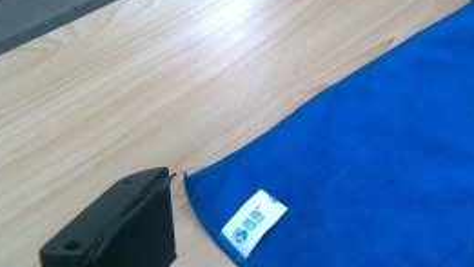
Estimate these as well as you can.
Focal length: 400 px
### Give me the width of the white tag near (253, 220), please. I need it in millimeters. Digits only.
19

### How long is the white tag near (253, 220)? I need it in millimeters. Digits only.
36

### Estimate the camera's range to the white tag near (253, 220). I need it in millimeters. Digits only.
218

